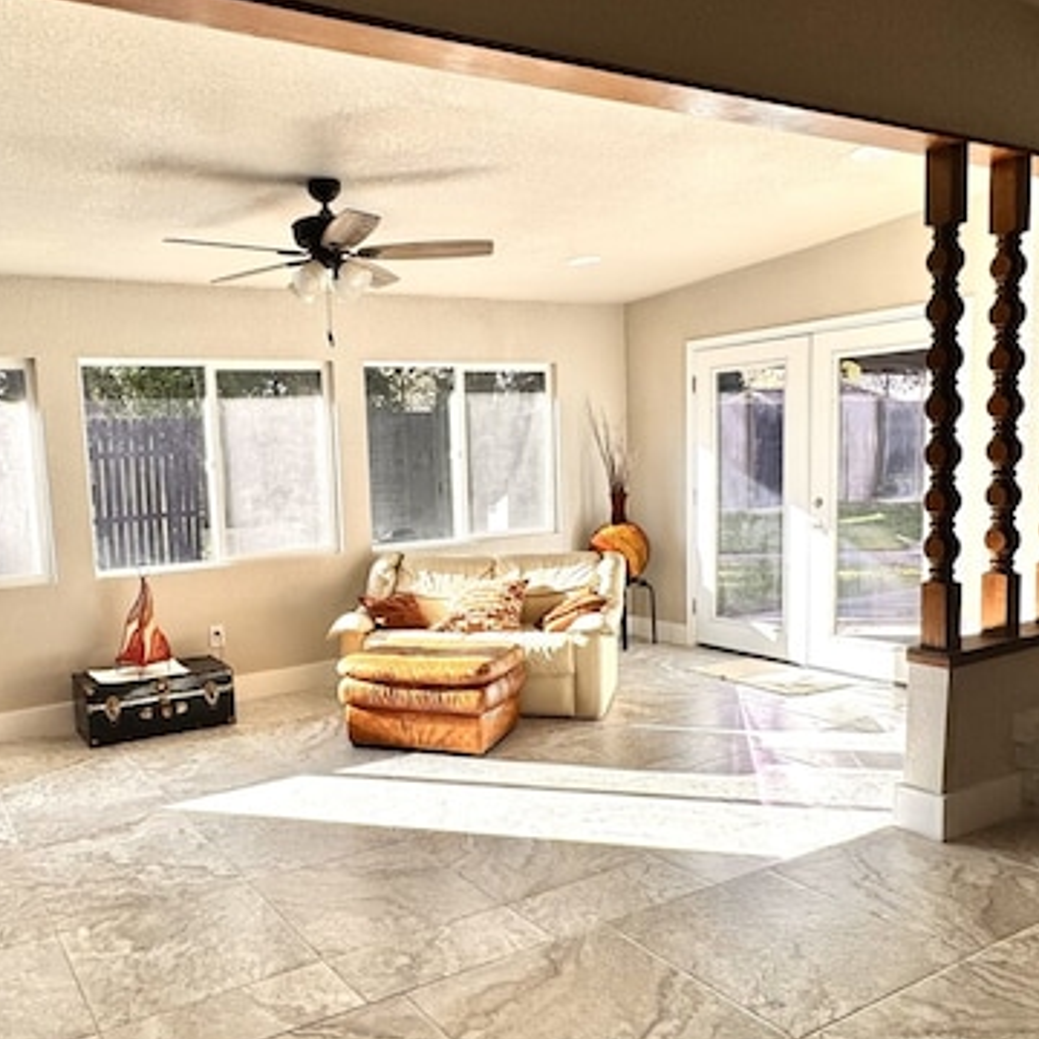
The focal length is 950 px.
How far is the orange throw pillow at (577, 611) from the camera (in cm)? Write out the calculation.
Edge pixels: (541, 630), (606, 596)
True span ≈ 40.6 cm
Apparent span = √((606 − 541)² + (630 − 596)²) = 73 px
Depth = focal length × true span / apparent span = 950 × 40.6 / 73 = 528.4 cm
